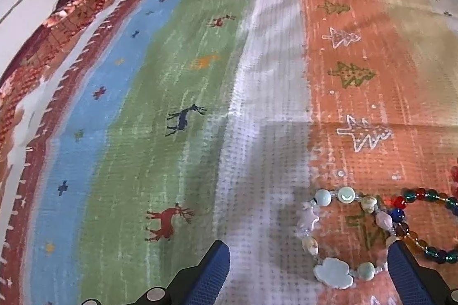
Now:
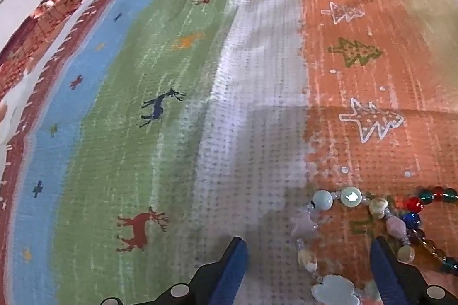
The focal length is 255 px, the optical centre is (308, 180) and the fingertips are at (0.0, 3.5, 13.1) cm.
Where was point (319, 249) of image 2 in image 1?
[320, 238]
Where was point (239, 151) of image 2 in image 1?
[254, 158]
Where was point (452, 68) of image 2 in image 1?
[437, 86]
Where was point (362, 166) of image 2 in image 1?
[355, 171]
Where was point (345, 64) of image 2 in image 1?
[342, 85]
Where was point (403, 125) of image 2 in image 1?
[391, 137]
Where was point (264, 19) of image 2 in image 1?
[272, 43]
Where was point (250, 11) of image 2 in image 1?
[259, 35]
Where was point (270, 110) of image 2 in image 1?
[279, 125]
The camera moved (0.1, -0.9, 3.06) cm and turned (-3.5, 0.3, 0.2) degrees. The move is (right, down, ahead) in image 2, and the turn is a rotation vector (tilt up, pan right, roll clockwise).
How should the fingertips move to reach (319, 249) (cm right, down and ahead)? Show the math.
In image 1: (320, 238)
Lens distortion: small
Corrected for the turn = (320, 238) rotated by (3.5, -0.3, -0.2) degrees = (319, 222)
Disparity in y = 222 - 249 = -27 px
Pixels from centre = 222 - 180 = 42 px
Depth = (focal length * move down - pixels from centre * move ahead) / disparity = (255 * (-0.9) - 42 * 3.06) / (-27) = (-229.5 - 128.52) / (-27) = -358.02 / (-27) = 13.3 cm
Right of the camera = (x - centre x) * depth / focal length = (319 - 308) * 13.3 / 255 = 0.6 cm
Down from the camera = (y - centre y) * depth / focal length = (249 - 180) * 13.3 / 255 = 3.6 cm
From the fingertips = (right, down, depth) - fingertips = (0.6, 3.6, 13.3) - (0.0, 3.5, 13.1) = (0.6, 0.1, 0.2) cm
Is that point where the fingertips would close? yes
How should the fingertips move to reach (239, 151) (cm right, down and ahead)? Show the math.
In image 1: (254, 158)
Lens distortion: small
Corrected for the turn = (254, 158) rotated by (3.5, -0.3, -0.2) degrees = (252, 142)
Disparity in x = 252 - 239 = 13 px
Pixels from centre = 252 - 308 = -56 px
Depth = (focal length * move right - pixels from centre * move ahead) / disparity = (255 * 0.1 - (-56) * 3.06) / 13 = (25.5 - (-171.36)) / 13 = 196.86 / 13 = 15.1 cm
Right of the camera = (x - centre x) * depth / focal length = (239 - 308) * 15.1 / 255 = -4.1 cm
Down from the camera = (y - centre y) * depth / focal length = (151 - 180) * 15.1 / 255 = -1.7 cm
From the fingertips = (right, down, depth) - fingertips = (-4.1, -1.7, 15.1) - (0.0, 3.5, 13.1) = (-4.1, -5.2, 2.0) cm
Is that point where the fingertips would close? no
